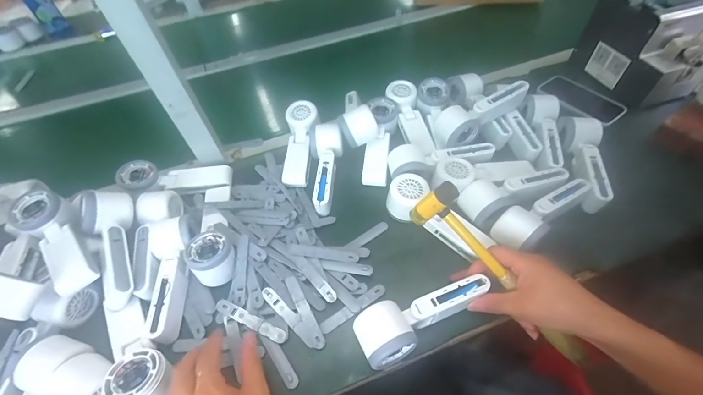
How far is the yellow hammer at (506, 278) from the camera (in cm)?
38.4
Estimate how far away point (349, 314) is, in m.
0.41
